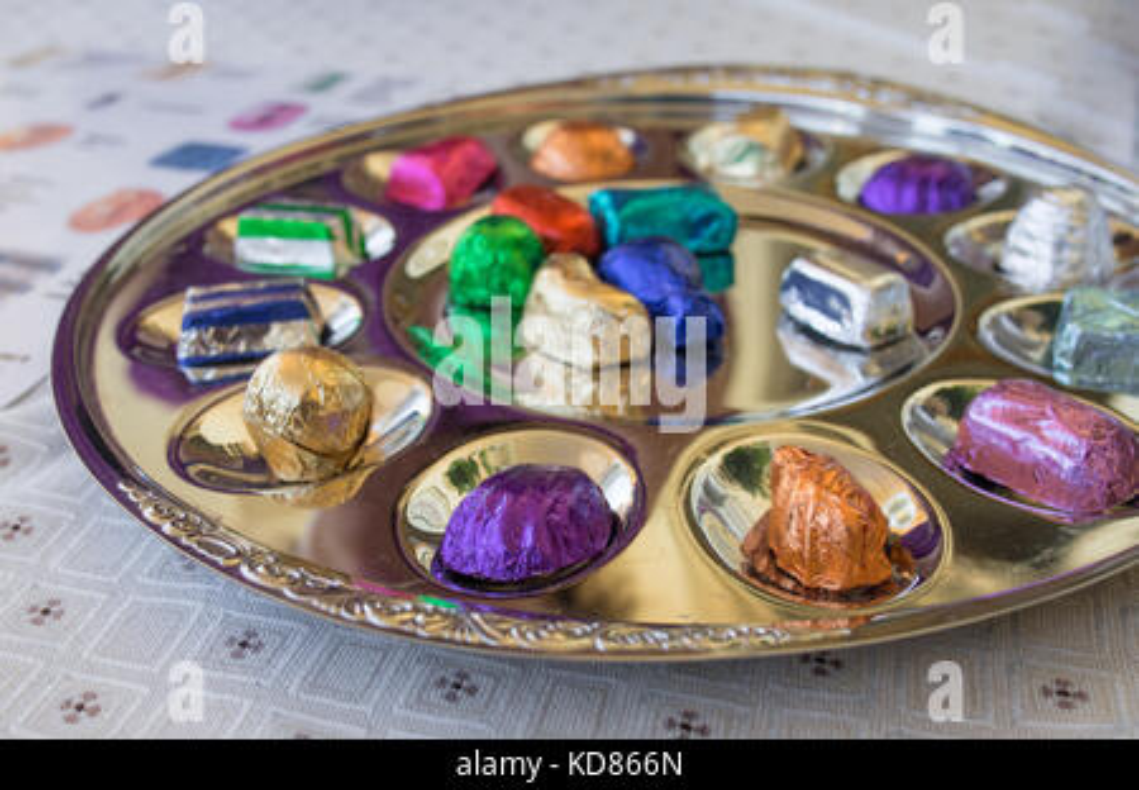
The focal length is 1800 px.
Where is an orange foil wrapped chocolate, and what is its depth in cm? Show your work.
Location: (821, 525)
Opposite edges: (773, 457), (871, 586)
Size in pixels = √((871 − 773)² + (586 − 457)²) = 162 px
Physical size ≈ 3.1 cm
Distance from the camera = focal length × physical size / size in pixels = 1800 × 3.1 / 162 = 34.4 cm
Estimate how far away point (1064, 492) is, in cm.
35.6
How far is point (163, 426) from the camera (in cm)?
38.2
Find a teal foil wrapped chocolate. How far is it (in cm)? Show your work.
Location: (666, 216)
Opposite edges: (591, 208), (735, 224)
Size in pixels = √((735 − 591)² + (224 − 208)²) = 145 px
Physical size ≈ 3.6 cm
Distance from the camera = focal length × physical size / size in pixels = 1800 × 3.6 / 145 = 44.7 cm
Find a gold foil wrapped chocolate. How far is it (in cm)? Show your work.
Location: (307, 413)
Opposite edges: (302, 479), (312, 348)
Size in pixels = √((312 − 302)² + (479 − 348)²) = 131 px
Physical size ≈ 2.7 cm
Distance from the camera = focal length × physical size / size in pixels = 1800 × 2.7 / 131 = 37.1 cm
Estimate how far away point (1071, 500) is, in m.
0.355
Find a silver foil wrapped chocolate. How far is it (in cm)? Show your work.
Location: (244, 325)
Opposite edges: (178, 348), (315, 302)
Size in pixels = √((315 − 178)² + (348 − 302)²) = 145 px
Physical size ≈ 3.3 cm
Distance from the camera = focal length × physical size / size in pixels = 1800 × 3.3 / 145 = 41.0 cm
